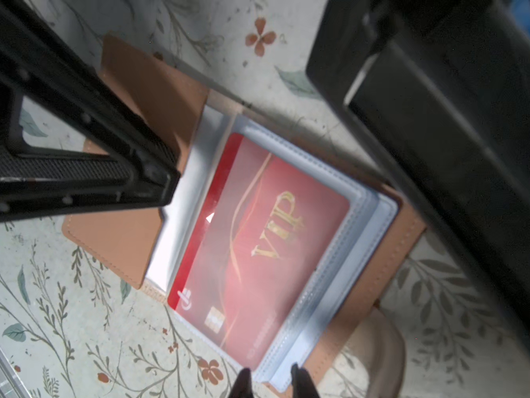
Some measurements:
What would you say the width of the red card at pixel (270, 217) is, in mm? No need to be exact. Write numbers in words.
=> fifty-four millimetres
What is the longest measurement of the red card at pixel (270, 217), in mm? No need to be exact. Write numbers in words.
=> eighty-four millimetres
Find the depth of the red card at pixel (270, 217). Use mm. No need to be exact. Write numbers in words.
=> one hundred seven millimetres
